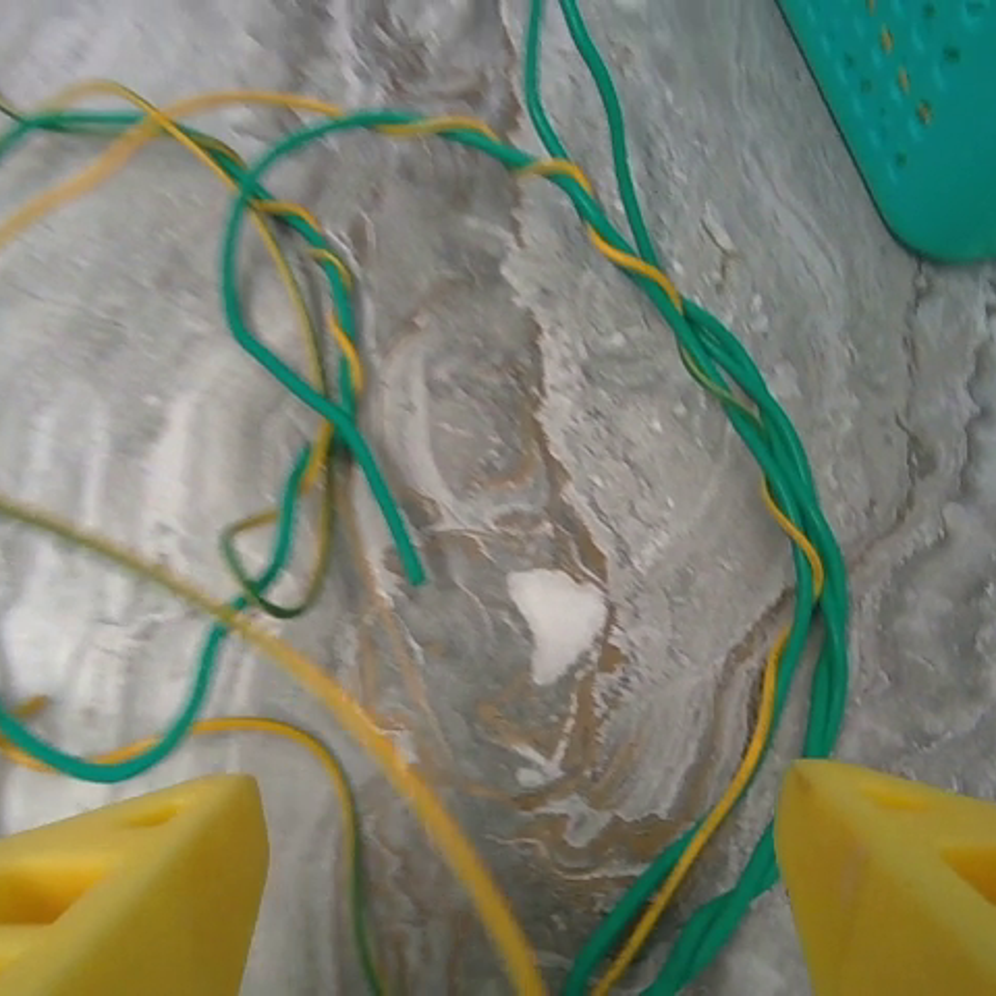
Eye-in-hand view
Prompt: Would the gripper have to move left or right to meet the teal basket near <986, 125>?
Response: right

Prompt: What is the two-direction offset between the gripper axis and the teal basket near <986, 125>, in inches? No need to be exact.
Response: 4 inches to the right / 3 inches up

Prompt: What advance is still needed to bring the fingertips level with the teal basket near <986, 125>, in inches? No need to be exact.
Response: 4 inches

